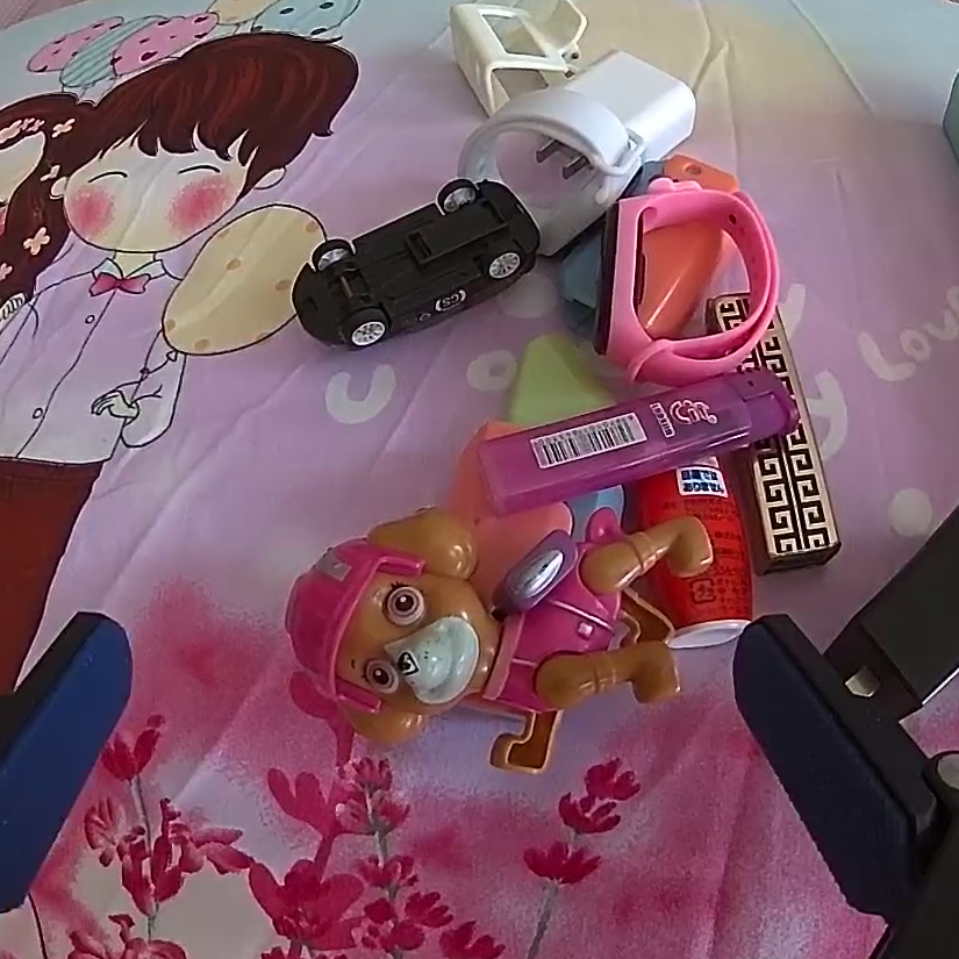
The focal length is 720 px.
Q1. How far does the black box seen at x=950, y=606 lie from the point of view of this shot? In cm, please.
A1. about 11.9 cm

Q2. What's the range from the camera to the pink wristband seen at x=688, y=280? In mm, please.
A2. about 194 mm

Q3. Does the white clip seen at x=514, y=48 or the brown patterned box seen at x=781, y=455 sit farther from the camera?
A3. the white clip

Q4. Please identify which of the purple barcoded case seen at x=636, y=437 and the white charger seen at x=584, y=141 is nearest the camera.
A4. the purple barcoded case

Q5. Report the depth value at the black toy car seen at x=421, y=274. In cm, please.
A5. about 20.5 cm

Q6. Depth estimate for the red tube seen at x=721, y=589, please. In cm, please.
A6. about 15.1 cm

